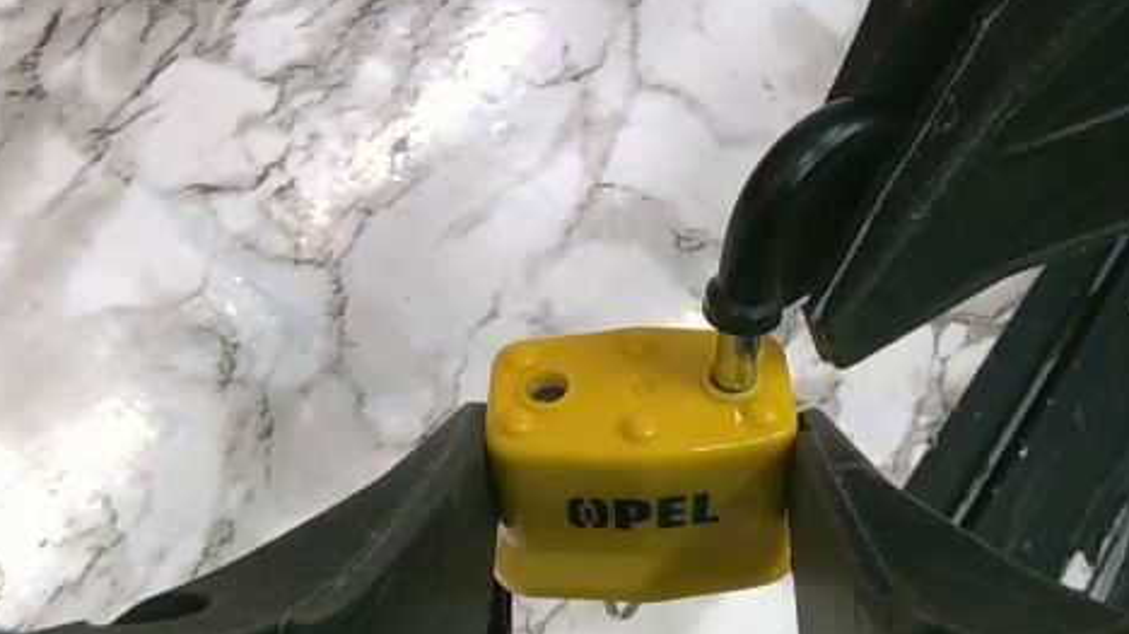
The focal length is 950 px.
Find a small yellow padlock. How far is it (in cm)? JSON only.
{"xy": [640, 478], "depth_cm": 12.9}
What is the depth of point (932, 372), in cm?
36.9
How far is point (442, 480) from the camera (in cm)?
10.9
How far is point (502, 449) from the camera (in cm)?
12.8
